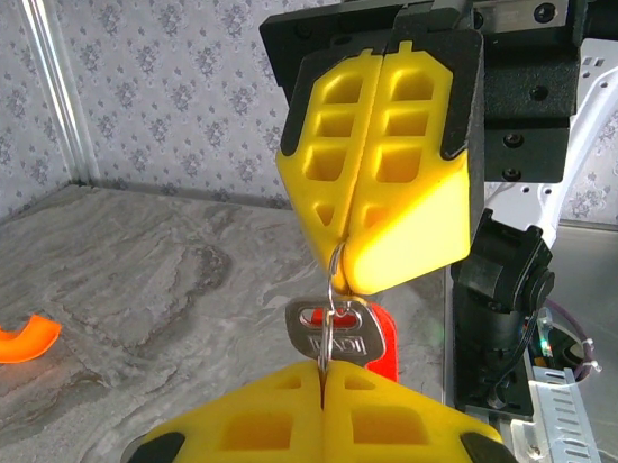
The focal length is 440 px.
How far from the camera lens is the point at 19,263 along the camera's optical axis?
0.633m

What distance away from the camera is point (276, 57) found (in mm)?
155

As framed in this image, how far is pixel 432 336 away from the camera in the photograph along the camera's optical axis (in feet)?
1.630

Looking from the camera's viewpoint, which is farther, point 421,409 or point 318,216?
point 318,216

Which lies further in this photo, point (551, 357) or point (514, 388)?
point (551, 357)

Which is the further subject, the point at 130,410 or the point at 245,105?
the point at 245,105

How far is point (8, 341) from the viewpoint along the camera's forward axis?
0.459 m

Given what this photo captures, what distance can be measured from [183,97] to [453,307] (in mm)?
589

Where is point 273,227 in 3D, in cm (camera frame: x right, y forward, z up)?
(-5.6, 70.8, 0.7)

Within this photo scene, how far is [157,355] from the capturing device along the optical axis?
47.9 centimetres

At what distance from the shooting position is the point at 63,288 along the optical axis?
582 mm

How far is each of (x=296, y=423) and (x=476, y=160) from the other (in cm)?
8.0

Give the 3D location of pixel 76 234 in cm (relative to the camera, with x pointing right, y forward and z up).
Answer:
(-36.7, 69.9, -0.4)

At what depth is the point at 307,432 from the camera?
0.212ft

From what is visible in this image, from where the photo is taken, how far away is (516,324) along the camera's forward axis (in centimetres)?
42.9

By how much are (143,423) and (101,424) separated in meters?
0.038

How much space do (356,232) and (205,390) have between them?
1.278 ft
